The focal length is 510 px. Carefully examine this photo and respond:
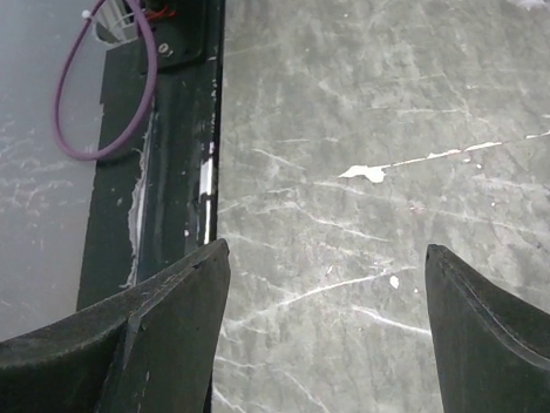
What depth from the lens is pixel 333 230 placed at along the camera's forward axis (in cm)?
36.1

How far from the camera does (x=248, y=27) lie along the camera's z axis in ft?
1.543

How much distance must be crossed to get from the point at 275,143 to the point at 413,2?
0.162 m

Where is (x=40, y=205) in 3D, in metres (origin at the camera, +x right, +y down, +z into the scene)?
(-0.210, -0.001, 0.492)

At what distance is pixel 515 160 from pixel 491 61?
8.2 cm

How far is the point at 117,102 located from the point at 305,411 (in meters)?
0.330

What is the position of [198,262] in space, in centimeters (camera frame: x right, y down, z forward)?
(-1.8, 1.3, 12.6)

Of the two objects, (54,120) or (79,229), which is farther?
(54,120)

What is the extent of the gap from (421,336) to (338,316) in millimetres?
57

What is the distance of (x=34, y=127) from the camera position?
537 millimetres

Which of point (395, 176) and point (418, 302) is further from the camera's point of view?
point (395, 176)

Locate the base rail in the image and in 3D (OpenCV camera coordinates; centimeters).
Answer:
[177,89], at (-8.6, -10.6, 47.4)

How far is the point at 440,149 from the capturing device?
346mm

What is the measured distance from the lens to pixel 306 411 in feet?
1.065

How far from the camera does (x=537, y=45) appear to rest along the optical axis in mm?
341

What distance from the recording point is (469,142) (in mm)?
339

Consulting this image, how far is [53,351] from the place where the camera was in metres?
0.075

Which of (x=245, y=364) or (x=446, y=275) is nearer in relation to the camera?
(x=446, y=275)
